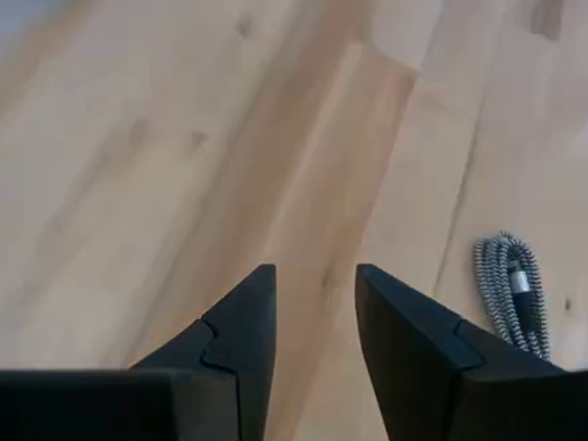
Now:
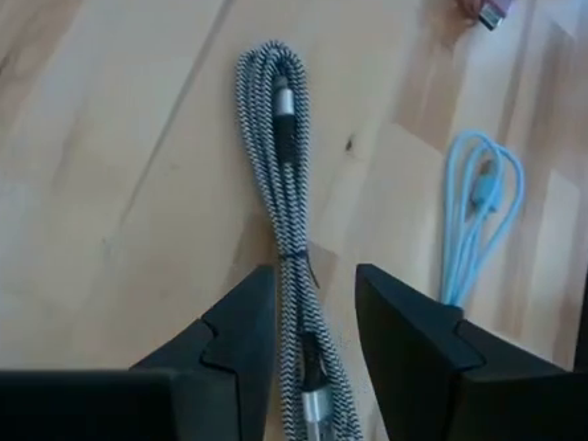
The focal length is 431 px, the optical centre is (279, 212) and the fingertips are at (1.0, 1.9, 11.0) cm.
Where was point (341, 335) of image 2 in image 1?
out of view
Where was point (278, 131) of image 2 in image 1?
[518, 304]
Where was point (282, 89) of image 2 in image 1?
[516, 271]
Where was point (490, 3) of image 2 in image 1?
out of view
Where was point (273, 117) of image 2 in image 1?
[511, 290]
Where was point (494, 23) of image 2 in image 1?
out of view
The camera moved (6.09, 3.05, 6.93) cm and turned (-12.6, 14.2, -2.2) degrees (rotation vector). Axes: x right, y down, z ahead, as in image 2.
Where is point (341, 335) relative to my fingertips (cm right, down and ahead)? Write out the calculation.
Match in image 1: out of view, so can't triangulate
Depth by eye ≈ 18.5 cm
Right of the camera = (x − centre x) × depth / focal length = (341 − 279) × 18.5 / 431 = 2.7 cm
Down from the camera = (y − centre y) × depth / focal length = (335 − 212) × 18.5 / 431 = 5.3 cm
From the fingertips = (right, down, depth) − fingertips = (2.7, 5.3, 18.5) − (1.0, 1.9, 11.0) = (1.7, 3.4, 7.5) cm
Would the fingertips close on that exact spot? no
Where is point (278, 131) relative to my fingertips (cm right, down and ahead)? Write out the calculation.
Match in image 1: (518, 304)
Lens distortion: small
Corrected for the turn = (518, 304) rotated by (12.6, -14.2, 2.2) degrees = (388, 210)
Shift in x = 388 − 278 = 110 px
Pixels from centre = 388 − 279 = 109 px
Depth = (focal length × move right − pixels from centre × move ahead) / shift = (431 × 6.09 − 109 × 6.93) / 110 = (2624.79 − 755.37) / 110 = 1869.42 / 110 = 17.0 cm
Right of the camera = (x − centre x) × depth / focal length = (278 − 279) × 17.0 / 431 = 0.0 cm
Down from the camera = (y − centre y) × depth / focal length = (131 − 212) × 17.0 / 431 = -3.2 cm
From the fingertips = (right, down, depth) − fingertips = (0.0, -3.2, 17.0) − (1.0, 1.9, 11.0) = (-1.0, -5.1, 6.0) cm
Would the fingertips close on that exact spot? no
